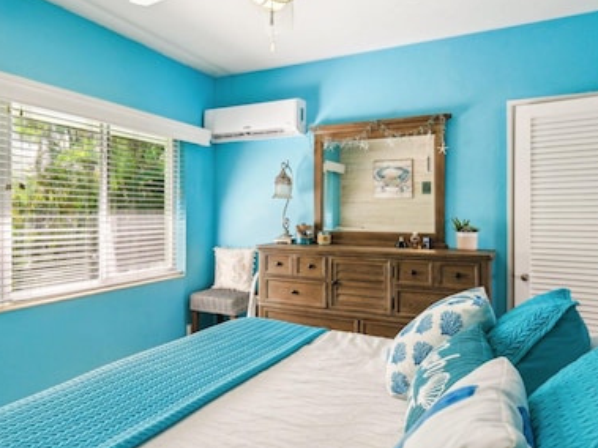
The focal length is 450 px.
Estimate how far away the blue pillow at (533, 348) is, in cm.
125.5
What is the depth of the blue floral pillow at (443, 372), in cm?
122.5
